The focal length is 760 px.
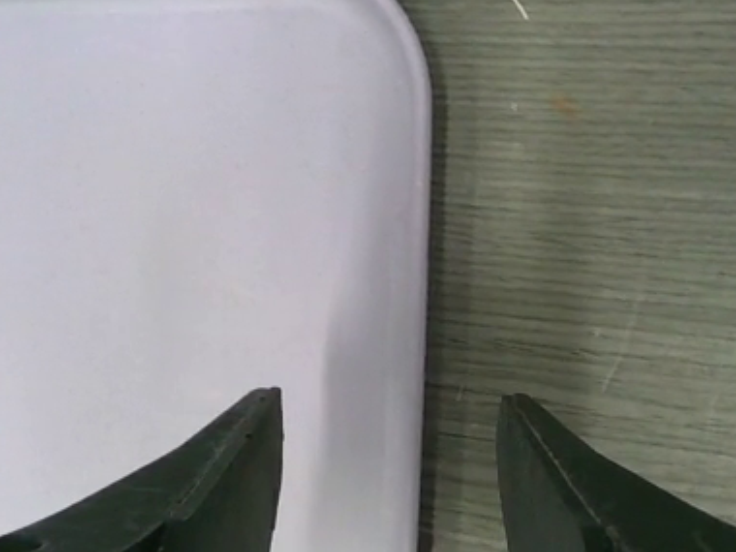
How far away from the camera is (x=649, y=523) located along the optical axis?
7.9 cm

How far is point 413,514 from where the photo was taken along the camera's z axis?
0.581 feet

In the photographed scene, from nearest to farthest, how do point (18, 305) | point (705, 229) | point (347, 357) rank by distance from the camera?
1. point (705, 229)
2. point (347, 357)
3. point (18, 305)

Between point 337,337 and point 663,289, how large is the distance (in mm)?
75

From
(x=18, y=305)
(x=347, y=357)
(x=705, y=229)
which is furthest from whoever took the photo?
(x=18, y=305)

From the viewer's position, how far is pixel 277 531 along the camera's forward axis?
0.624 ft

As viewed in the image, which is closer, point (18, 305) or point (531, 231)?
point (531, 231)

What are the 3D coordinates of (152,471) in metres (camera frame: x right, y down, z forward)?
(-0.029, 0.026, 0.101)

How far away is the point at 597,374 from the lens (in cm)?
16.8

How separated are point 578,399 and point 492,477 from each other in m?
0.027

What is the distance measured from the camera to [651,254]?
0.536ft

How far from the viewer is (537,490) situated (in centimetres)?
10.2

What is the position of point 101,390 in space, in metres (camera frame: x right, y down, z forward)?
(-0.070, 0.030, 0.201)

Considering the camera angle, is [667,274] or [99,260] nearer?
[667,274]

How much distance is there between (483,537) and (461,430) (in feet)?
0.087

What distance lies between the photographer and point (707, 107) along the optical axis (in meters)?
0.159

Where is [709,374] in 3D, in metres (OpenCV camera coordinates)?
(0.075, 0.022, 0.162)

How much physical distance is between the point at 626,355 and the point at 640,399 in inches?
0.41

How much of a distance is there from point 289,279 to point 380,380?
0.107 feet

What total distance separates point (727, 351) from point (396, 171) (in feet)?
0.273

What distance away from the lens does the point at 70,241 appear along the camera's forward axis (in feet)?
0.656

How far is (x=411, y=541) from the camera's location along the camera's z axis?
0.178 m

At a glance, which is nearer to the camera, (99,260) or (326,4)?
(326,4)
